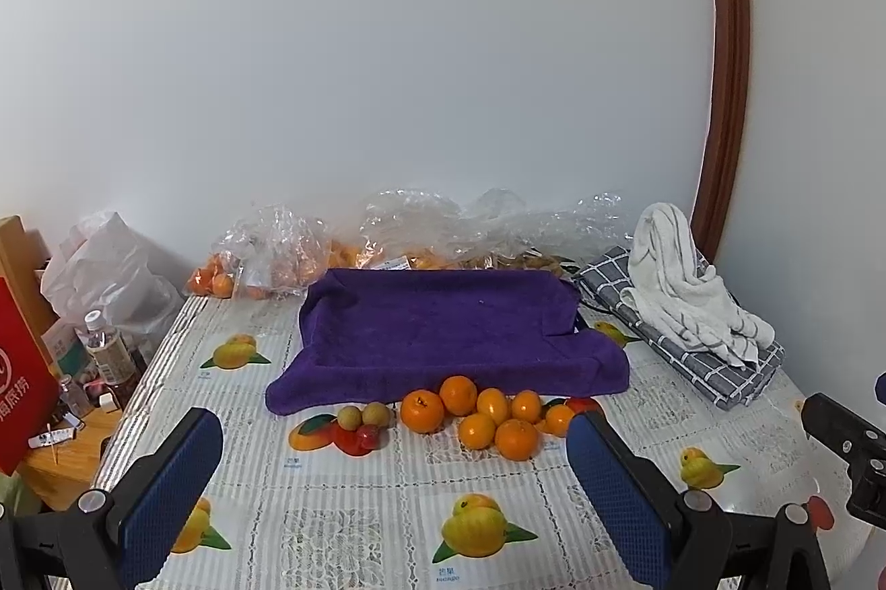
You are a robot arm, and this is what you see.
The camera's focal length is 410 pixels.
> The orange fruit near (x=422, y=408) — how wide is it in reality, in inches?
About 1.6 inches.
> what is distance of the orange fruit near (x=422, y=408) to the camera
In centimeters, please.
Depth: 37.2 centimeters.
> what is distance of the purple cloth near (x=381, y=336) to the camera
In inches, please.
About 20.1 inches.
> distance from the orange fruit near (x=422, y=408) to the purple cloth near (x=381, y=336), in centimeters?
Roughly 15.4 centimeters in a straight line.
